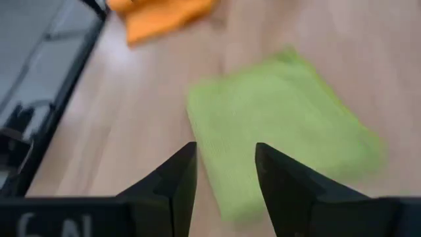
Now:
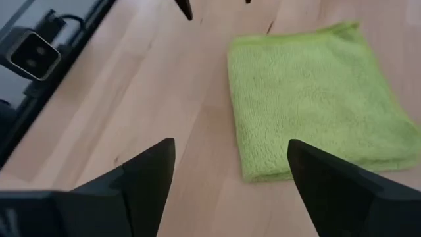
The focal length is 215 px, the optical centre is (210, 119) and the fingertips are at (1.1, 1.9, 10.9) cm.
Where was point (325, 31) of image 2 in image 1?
[271, 59]
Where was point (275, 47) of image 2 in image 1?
[228, 86]
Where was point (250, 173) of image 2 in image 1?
[228, 213]
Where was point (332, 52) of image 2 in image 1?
[280, 78]
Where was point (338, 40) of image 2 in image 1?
[284, 66]
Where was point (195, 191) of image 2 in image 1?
out of view
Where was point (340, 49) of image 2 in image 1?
[287, 73]
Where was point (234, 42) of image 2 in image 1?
[189, 91]
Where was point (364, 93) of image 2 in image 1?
[318, 109]
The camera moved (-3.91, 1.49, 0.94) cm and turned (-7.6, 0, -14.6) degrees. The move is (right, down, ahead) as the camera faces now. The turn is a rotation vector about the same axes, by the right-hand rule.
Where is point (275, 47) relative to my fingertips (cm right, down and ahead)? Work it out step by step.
Same point in image 1: (228, 86)
Lens distortion: small
With the camera's turn undone = (228, 86) rotated by (7.6, 0, 14.6) degrees = (240, 62)
Parallax in x = 240 − 275 = -35 px
Pixels from centre = 240 − 210 = 30 px
Depth = (focal length × move right − pixels from centre × move ahead) / parallax = (215 × (-3.91) − 30 × 0.94) / (-35) = (-840.65 − 28.2) / (-35) = -868.85 / (-35) = 24.8 cm
Right of the camera = (x − centre x) × depth / focal length = (275 − 210) × 24.8 / 215 = 7.5 cm
Down from the camera = (y − centre y) × depth / focal length = (47 − 119) × 24.8 / 215 = -8.3 cm
Offset = (right, down, depth) − fingertips = (7.5, -8.3, 24.8) − (1.1, 1.9, 10.9) = (6.4, -10.2, 13.9) cm
Between the fingers? no
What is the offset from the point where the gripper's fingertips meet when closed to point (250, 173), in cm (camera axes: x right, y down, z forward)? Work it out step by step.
Same point in image 1: (228, 213)
Lens distortion: small
With the camera's turn undone = (228, 213) rotated by (7.6, 0, 14.6) degrees = (208, 182)
Parallax in x = 208 − 250 = -42 px
Pixels from centre = 208 − 210 = -2 px
Depth = (focal length × move right − pixels from centre × move ahead) / parallax = (215 × (-3.91) − (-2) × 0.94) / (-42) = (-840.65 − (-1.88)) / (-42) = -838.77 / (-42) = 20.0 cm
Right of the camera = (x − centre x) × depth / focal length = (250 − 210) × 20.0 / 215 = 3.7 cm
Down from the camera = (y − centre y) × depth / focal length = (173 − 119) × 20.0 / 215 = 5.0 cm
Offset = (right, down, depth) − fingertips = (3.7, 5.0, 20.0) − (1.1, 1.9, 10.9) = (2.6, 3.1, 9.1) cm
Between the fingers? no
